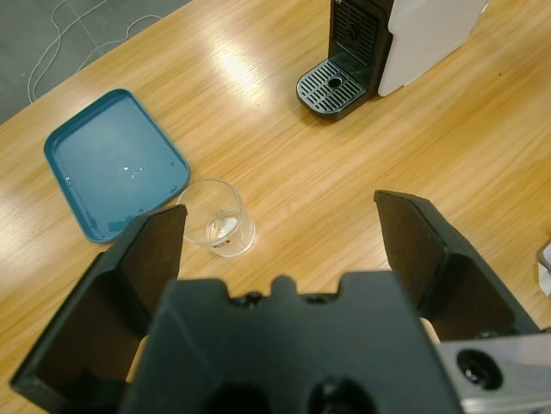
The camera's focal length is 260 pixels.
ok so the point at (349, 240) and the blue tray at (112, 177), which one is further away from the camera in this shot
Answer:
the blue tray at (112, 177)
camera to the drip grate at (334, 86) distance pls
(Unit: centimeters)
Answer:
36.7 cm
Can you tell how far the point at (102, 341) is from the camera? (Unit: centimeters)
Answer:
6.9 cm
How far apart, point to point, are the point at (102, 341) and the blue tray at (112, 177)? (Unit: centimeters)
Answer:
38.8 cm
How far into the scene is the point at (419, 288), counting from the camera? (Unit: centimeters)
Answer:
8.7 cm
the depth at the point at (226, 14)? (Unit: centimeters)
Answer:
46.7 cm
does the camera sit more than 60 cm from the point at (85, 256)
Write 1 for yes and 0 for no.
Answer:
0
